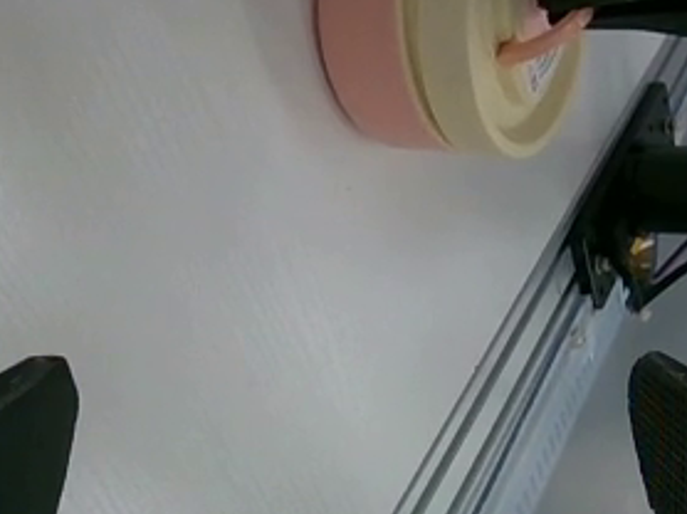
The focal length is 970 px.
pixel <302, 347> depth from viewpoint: 15.4in.
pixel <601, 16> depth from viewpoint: 13.9in.
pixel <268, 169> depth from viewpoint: 14.3in.
